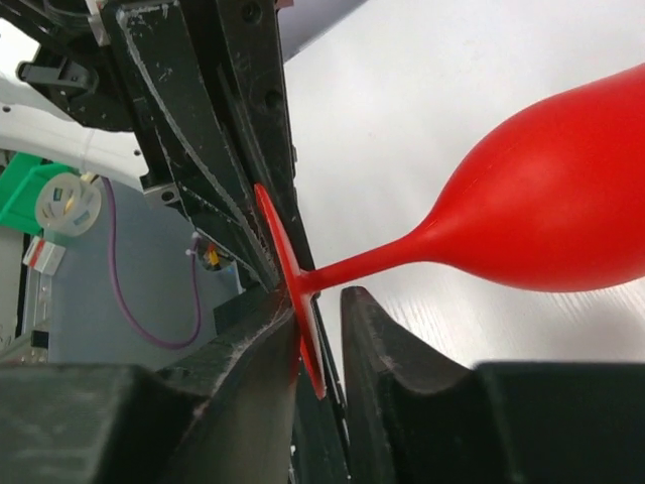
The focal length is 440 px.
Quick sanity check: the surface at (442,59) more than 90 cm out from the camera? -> No.
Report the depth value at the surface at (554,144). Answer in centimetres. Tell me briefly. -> The depth is 13.9 cm.
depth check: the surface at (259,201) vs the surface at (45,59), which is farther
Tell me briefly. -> The surface at (45,59) is further.
